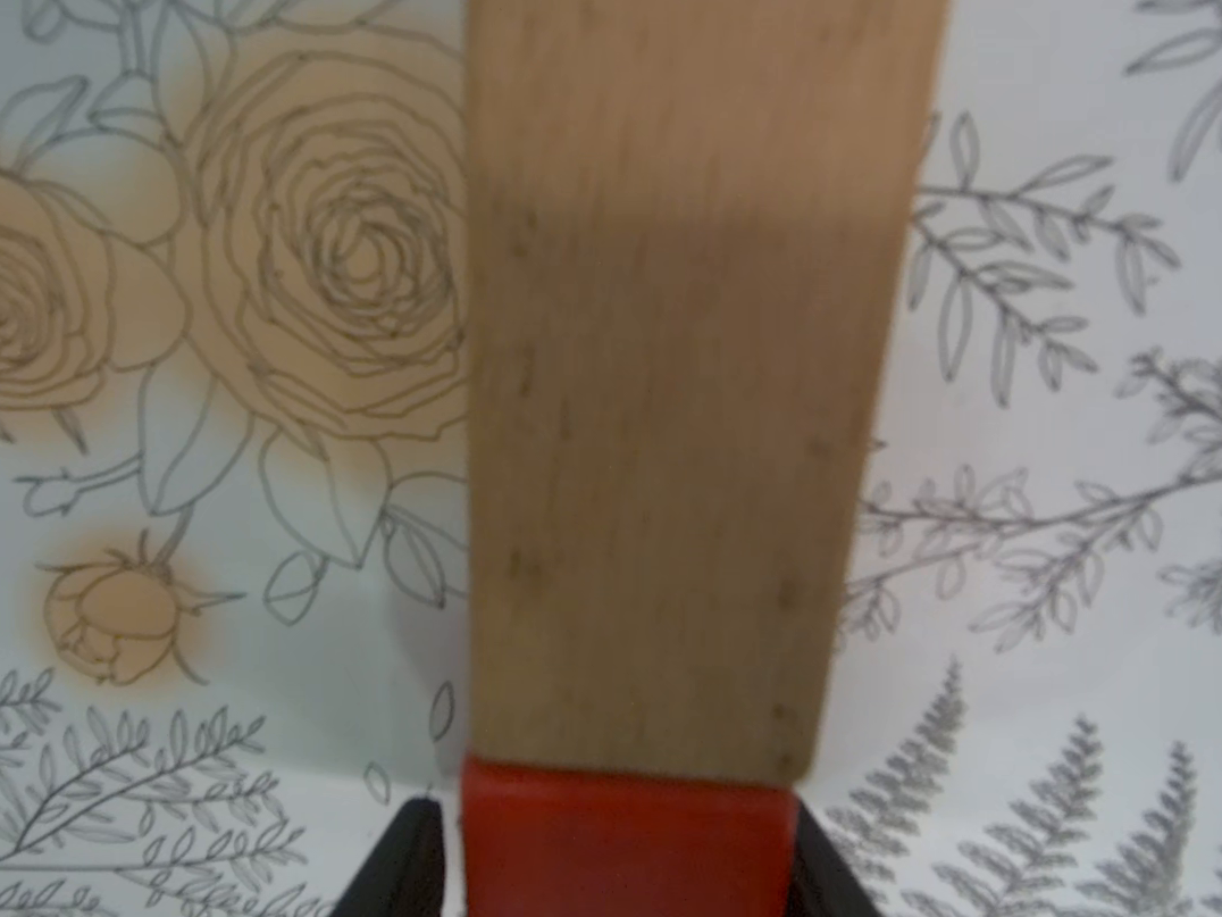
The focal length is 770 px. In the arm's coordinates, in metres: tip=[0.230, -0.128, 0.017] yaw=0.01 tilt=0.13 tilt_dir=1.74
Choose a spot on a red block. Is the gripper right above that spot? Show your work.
Red block: pixel (627, 877)
Where the gripper would land: (590, 831)
Gap right in the image ≈ 0.004 m
Gap up in the image ≈ 0.019 m (measured in the arm's xy plane; from this camera angle, the point appears below the landing spot)
Image right, in the arm's axes = (cos(yaw), sin(yaw)) = (cos(0.01), sin(0.01)) = (1.000, 0.010)
Image up, in the arm's axes = (-sin(yaw), cos(yaw)) = (-0.010, 1.000)
Move = gap right * image right + gap up * image up = 0.004 * (1.000, 0.010) + 0.019 * (-0.010, 1.000) = (0.004, 0.019) m
New position = tip + move = (0.230, -0.128) + (0.004, 0.019) = (0.234, -0.109) m
Distance to move = sqrt(0.004^2 + 0.019^2) = 0.019 m
Lined up (within 0.02 m)? 0.019 < 0.02, so yes
